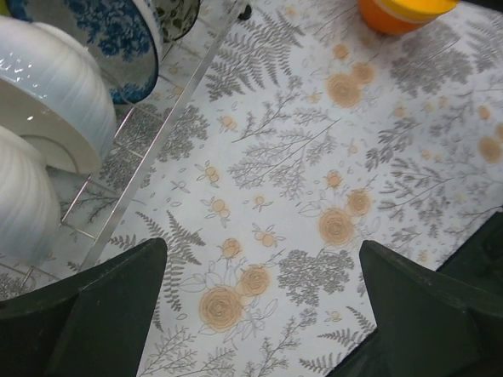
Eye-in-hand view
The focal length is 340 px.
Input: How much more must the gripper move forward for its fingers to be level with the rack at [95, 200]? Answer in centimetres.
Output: 11.9 centimetres
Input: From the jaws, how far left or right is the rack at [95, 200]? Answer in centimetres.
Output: 15.7 centimetres left
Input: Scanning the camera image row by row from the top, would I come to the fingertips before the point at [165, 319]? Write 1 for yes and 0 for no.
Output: 1
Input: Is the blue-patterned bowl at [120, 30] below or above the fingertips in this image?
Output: above
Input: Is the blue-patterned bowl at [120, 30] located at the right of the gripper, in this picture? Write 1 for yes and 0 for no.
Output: 0
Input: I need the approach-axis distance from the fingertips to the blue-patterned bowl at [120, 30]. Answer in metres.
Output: 0.213 metres
